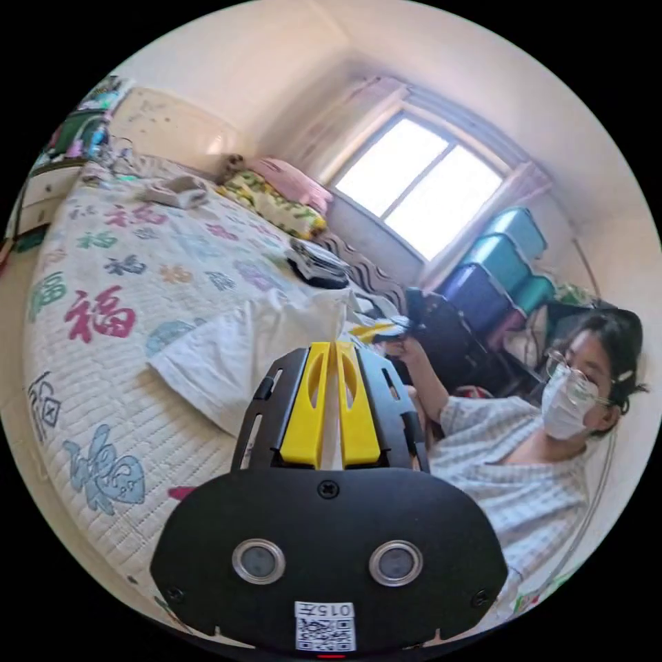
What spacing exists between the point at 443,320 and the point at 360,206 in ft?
4.511

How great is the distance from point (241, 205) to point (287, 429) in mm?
1540

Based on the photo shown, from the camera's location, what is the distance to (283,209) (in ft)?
4.052

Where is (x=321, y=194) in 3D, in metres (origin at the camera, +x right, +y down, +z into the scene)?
(-0.111, -1.251, 1.423)

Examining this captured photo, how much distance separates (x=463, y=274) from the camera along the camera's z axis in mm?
1138

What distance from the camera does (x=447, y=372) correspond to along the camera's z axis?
1147mm

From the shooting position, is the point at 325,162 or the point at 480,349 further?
the point at 325,162

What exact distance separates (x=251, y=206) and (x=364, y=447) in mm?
1603

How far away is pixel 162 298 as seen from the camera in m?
0.227

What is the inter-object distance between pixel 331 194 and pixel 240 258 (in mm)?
1719

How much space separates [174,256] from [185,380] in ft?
0.954

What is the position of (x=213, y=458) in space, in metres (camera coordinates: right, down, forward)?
(-0.114, 0.114, 0.139)

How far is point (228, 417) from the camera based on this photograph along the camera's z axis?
19.0 cm

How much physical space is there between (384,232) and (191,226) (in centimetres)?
166.6

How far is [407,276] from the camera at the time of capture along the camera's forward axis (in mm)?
1690

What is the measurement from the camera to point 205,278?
322mm

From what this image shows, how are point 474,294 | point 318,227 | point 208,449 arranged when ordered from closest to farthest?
point 208,449 < point 474,294 < point 318,227

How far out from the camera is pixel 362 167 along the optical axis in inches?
65.40

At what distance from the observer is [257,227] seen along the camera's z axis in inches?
33.79

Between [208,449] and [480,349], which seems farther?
[480,349]

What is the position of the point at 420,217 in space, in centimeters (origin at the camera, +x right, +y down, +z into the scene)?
(87.0, -120.3, 161.8)

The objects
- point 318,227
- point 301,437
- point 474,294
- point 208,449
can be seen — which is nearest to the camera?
point 301,437

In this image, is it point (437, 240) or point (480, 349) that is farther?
point (437, 240)
